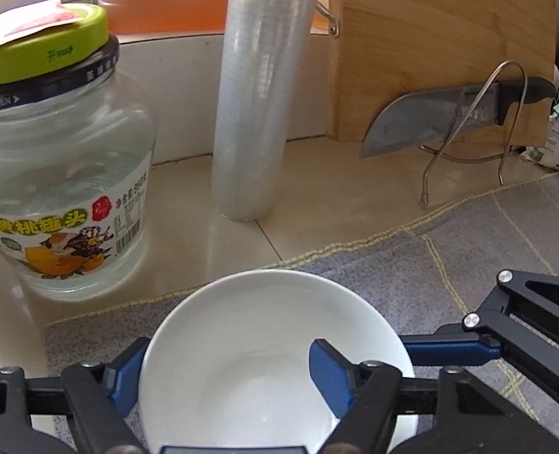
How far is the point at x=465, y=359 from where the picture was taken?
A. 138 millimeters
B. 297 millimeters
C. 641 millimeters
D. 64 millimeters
A
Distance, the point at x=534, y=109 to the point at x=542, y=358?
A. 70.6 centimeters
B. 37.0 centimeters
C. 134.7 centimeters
B
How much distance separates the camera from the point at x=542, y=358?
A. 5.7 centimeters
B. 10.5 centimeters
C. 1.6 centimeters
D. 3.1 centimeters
B
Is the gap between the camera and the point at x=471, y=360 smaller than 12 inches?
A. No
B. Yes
B
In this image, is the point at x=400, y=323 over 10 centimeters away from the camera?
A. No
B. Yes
B
